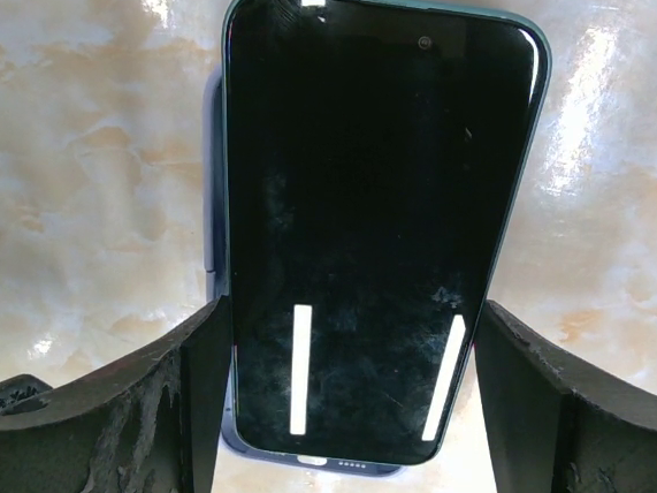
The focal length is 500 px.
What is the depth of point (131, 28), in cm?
13.2
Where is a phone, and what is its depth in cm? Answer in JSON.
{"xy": [386, 88], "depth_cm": 11.1}
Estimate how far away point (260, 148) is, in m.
0.121
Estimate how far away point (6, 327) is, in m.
0.186
